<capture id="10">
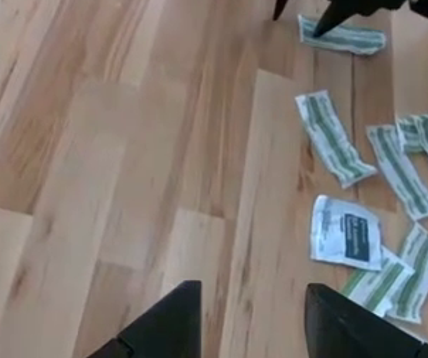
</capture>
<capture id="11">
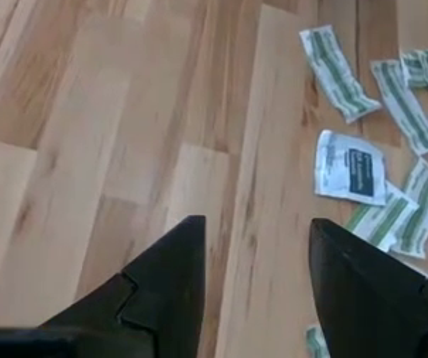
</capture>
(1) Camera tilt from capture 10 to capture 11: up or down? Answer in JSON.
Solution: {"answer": "down"}
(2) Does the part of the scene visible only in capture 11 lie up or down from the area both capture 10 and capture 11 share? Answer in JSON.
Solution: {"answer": "down"}
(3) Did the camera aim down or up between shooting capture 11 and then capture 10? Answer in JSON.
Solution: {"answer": "up"}
